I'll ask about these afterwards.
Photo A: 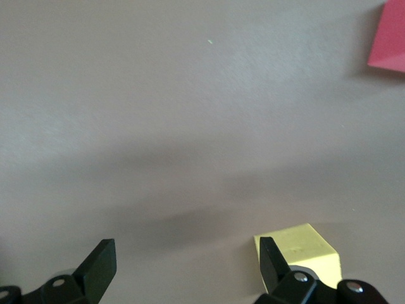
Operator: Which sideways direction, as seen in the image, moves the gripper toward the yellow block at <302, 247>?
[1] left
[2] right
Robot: 2
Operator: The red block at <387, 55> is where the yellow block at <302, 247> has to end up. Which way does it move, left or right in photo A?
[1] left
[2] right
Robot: 2
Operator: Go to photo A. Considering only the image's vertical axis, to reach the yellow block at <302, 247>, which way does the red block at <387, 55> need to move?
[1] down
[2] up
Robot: 1
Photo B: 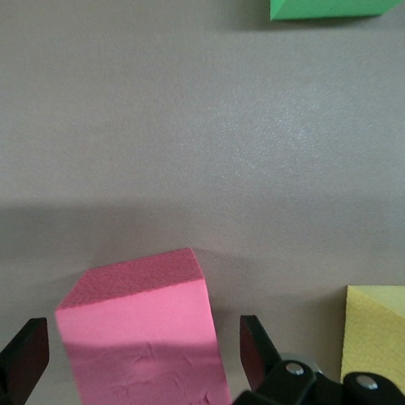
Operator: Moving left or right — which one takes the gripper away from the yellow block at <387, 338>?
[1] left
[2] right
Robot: 1
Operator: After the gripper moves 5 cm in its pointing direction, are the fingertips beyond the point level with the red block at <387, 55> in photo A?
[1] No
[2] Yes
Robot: 1
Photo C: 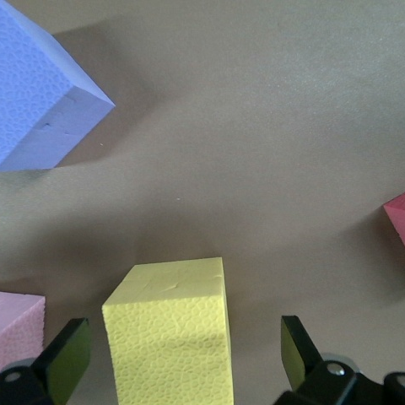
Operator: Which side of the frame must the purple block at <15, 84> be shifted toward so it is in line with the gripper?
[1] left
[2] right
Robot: 2
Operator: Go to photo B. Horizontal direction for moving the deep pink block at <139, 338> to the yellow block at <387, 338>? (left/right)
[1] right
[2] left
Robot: 1
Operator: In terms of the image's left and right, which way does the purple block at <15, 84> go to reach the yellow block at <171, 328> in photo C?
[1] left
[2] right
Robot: 2
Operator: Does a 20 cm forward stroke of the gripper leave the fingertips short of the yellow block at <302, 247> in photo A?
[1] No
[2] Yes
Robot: 1
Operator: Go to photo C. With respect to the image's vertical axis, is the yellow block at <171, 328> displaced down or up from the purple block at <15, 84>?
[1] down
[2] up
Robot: 1
